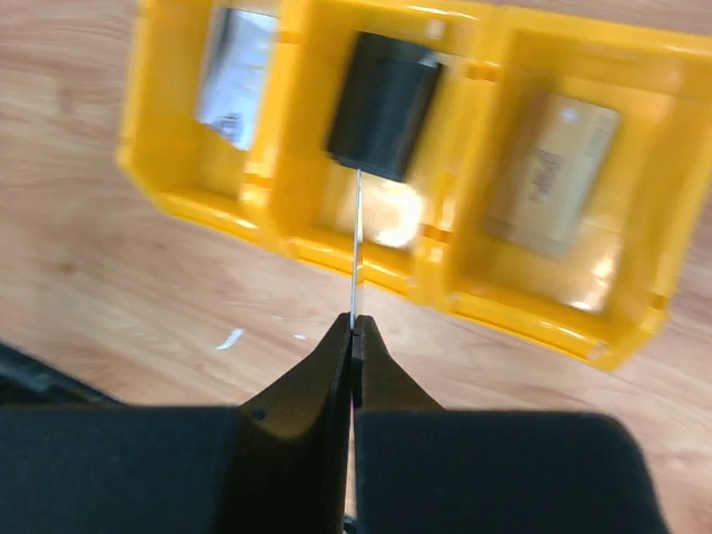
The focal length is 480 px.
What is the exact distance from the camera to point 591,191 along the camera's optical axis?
0.302 metres

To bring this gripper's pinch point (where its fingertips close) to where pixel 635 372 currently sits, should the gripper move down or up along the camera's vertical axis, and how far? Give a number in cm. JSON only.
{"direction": "down", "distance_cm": 5.1}

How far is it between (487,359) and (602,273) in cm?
9.9

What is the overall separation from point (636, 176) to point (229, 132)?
293mm

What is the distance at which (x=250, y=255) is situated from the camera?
0.413 meters

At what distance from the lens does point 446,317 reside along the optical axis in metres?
0.351

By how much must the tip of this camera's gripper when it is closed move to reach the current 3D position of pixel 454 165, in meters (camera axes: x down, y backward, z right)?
(-0.074, -0.108, 0.053)

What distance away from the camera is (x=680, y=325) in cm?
29.2

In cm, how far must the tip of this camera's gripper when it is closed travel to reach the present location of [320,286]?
24.2

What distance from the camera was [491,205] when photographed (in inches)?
12.60

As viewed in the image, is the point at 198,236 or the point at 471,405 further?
the point at 198,236

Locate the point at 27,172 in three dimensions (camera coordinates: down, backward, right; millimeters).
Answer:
(-98, -510, -343)

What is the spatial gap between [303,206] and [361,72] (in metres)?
0.102

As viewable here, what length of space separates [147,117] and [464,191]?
0.796 feet

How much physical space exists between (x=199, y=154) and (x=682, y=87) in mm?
350

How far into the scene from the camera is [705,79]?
8.96 inches

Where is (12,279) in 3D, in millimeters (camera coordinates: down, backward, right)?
(14, -541, -379)

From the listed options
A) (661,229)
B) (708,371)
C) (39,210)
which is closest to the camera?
(661,229)

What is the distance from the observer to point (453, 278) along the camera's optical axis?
0.296 metres

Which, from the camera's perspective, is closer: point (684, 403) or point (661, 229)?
point (661, 229)

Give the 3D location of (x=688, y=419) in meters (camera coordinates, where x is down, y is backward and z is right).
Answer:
(0.099, -0.297, 0.214)

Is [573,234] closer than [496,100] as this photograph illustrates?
No

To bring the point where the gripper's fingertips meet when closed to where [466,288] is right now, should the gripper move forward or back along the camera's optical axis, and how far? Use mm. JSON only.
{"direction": "forward", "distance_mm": 153}

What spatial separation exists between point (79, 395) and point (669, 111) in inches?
23.25

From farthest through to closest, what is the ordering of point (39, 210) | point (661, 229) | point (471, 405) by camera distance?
point (39, 210), point (471, 405), point (661, 229)

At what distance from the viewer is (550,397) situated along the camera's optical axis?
1.081 feet

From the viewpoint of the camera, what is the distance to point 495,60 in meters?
0.242
